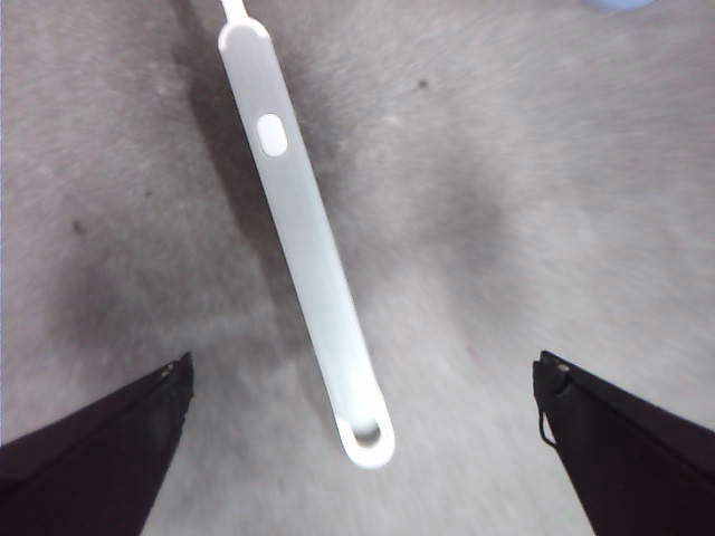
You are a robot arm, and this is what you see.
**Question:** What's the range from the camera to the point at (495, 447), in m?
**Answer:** 0.199 metres

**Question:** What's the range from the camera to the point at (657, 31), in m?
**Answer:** 0.229 metres

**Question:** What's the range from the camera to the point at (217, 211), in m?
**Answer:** 0.199 metres

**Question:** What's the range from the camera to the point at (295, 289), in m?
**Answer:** 0.198 metres

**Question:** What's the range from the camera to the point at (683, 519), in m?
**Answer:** 0.082 metres

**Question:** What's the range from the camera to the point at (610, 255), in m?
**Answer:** 0.213 metres

